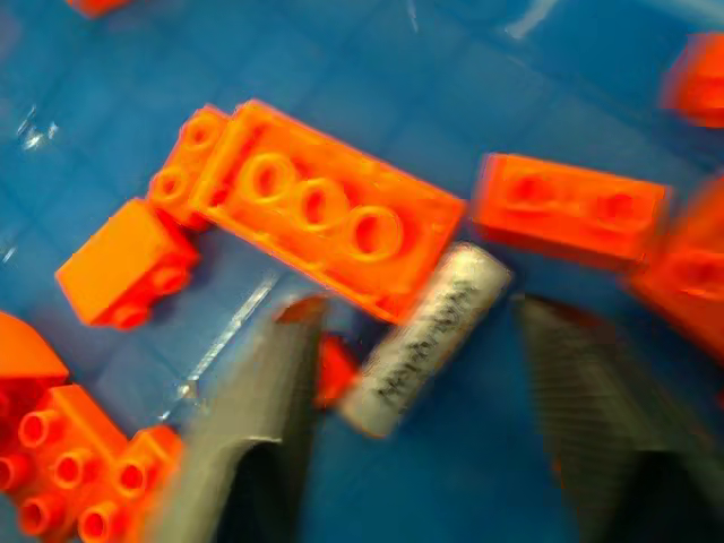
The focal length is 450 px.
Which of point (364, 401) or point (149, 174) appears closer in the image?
point (364, 401)

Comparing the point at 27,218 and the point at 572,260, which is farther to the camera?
the point at 27,218

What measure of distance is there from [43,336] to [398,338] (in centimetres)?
12.3

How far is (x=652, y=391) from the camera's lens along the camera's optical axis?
0.215 feet

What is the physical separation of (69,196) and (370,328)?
0.117 meters

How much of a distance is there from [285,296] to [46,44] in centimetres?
13.8

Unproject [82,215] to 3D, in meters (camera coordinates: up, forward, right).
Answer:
(0.019, 0.151, -0.094)

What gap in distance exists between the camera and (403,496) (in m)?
0.110

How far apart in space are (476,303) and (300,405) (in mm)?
52

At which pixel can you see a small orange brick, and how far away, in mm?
(112, 266), 126 mm

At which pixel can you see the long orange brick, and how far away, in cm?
(322, 220), 11.3 cm

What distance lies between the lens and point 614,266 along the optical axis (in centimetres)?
10.1

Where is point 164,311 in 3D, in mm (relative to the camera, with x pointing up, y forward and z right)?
(-12, 137, -59)

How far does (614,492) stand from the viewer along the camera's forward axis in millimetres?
63

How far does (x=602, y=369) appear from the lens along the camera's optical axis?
0.069 metres

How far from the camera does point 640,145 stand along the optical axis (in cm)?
10.9

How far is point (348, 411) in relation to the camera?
0.352 ft

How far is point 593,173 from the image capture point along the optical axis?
0.316ft
